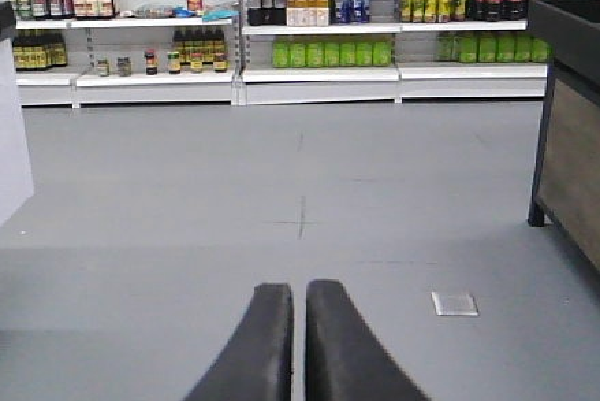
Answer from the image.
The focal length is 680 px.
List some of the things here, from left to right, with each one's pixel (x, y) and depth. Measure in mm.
1. green bottle: [280, 49]; 3863 mm
2. green bottle: [297, 48]; 3857 mm
3. green bottle: [315, 49]; 3860 mm
4. green bottle: [331, 48]; 3860 mm
5. green bottle: [347, 47]; 3854 mm
6. green bottle: [382, 48]; 3856 mm
7. green bottle: [468, 43]; 3856 mm
8. green bottle: [487, 41]; 3853 mm
9. green bottle: [506, 43]; 3844 mm

